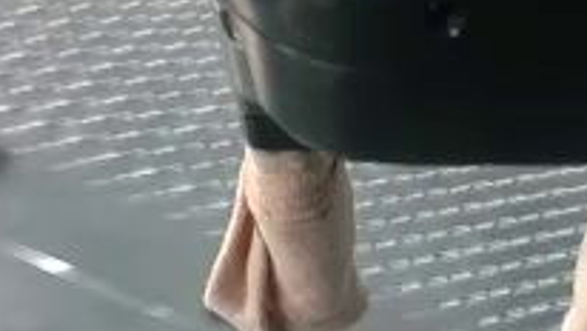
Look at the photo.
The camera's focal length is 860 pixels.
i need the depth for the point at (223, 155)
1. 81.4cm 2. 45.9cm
2. 45.9cm
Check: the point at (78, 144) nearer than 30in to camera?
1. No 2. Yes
2. Yes
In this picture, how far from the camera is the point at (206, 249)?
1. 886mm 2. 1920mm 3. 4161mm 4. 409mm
4. 409mm
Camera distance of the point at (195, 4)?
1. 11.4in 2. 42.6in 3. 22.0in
3. 22.0in
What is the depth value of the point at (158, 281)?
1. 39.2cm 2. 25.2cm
1. 39.2cm
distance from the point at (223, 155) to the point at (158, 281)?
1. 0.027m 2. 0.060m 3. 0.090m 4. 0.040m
3. 0.090m
